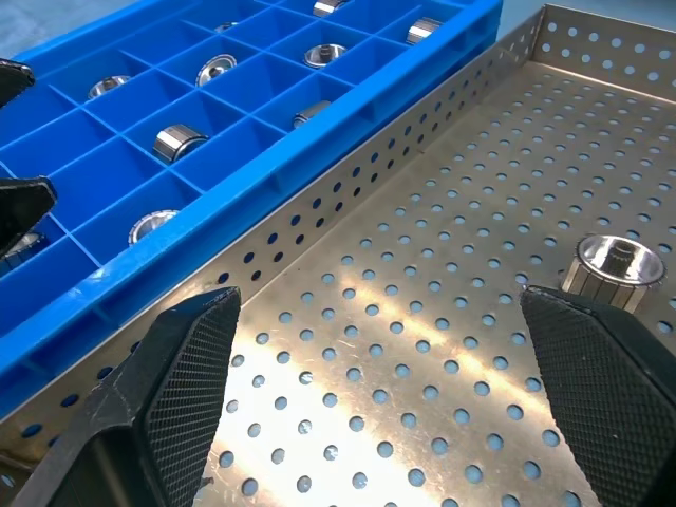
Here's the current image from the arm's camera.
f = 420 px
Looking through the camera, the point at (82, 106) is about 12.6 inches away.
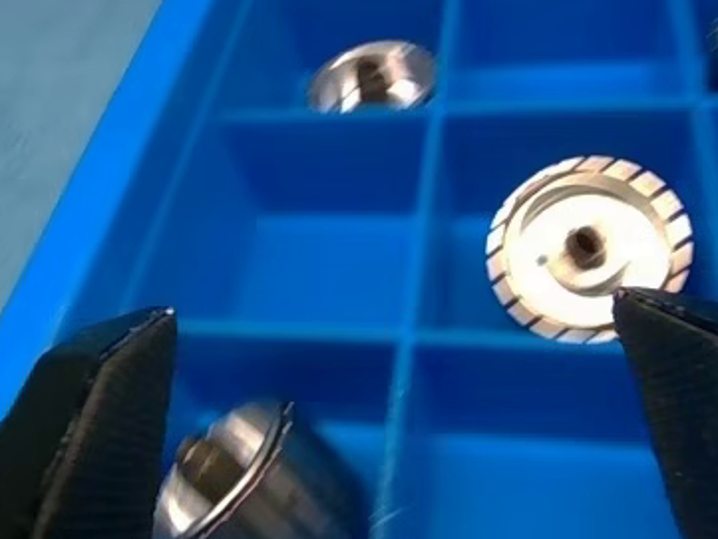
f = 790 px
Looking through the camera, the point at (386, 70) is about 8.1 inches away.
